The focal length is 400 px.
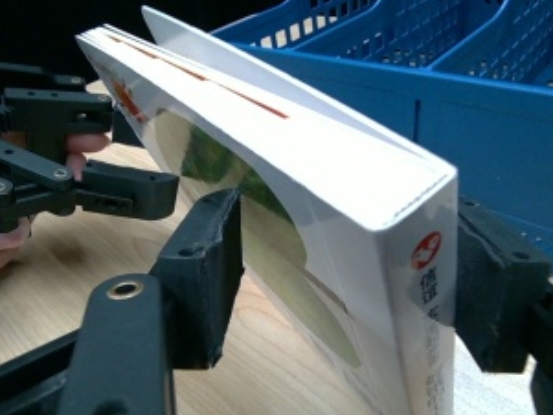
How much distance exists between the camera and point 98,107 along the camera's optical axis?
0.725 feet

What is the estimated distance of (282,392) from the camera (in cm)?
16.7

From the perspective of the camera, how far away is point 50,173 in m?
0.168

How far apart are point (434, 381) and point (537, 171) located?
0.118 metres

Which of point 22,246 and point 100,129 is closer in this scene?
point 100,129

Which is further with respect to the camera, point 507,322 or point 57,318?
point 57,318

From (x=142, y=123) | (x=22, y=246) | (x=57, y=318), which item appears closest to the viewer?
(x=142, y=123)

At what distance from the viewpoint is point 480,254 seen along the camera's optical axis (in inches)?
2.89

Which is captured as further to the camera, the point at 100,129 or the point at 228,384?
the point at 100,129

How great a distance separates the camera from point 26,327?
8.62 inches

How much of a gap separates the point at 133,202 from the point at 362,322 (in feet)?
0.433

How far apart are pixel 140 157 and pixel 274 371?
23.7 centimetres

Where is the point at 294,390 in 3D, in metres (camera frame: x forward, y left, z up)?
(0.166, -0.008, -0.076)

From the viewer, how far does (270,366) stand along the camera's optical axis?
0.176m

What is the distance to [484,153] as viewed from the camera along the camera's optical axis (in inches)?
6.85

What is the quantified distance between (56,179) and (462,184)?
0.182 metres

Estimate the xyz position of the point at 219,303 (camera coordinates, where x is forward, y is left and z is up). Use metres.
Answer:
(0.079, 0.011, -0.019)

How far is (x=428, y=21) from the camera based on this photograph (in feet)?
1.087

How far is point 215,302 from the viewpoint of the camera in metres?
0.077

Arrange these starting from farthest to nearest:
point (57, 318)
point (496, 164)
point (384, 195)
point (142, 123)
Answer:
point (57, 318), point (142, 123), point (496, 164), point (384, 195)

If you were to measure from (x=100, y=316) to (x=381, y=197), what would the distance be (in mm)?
47

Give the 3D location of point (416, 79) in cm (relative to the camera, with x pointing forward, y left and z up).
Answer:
(17.6, -6.3, 5.8)

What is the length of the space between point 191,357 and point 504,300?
0.058 metres
